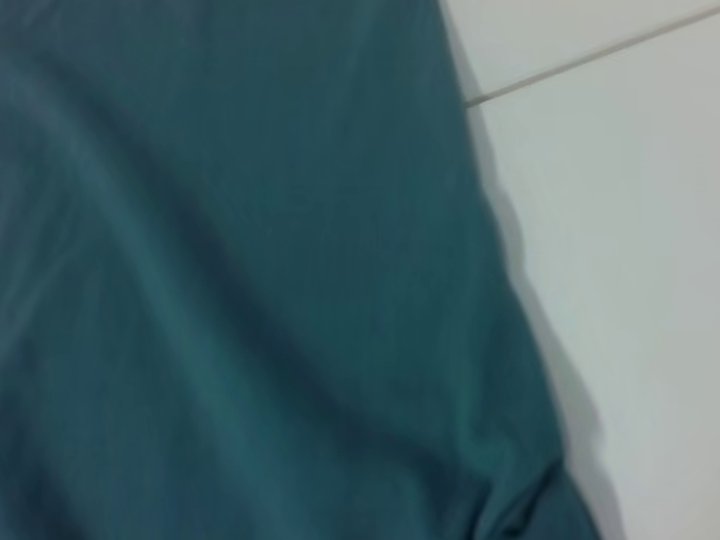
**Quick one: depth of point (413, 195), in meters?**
0.281 m.

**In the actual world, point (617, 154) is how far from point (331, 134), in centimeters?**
9.6 cm.

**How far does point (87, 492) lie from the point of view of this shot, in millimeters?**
267 mm.

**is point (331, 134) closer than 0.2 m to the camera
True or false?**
False.

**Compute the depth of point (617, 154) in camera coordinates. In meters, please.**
0.261 m.

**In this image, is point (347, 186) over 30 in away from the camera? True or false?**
False.

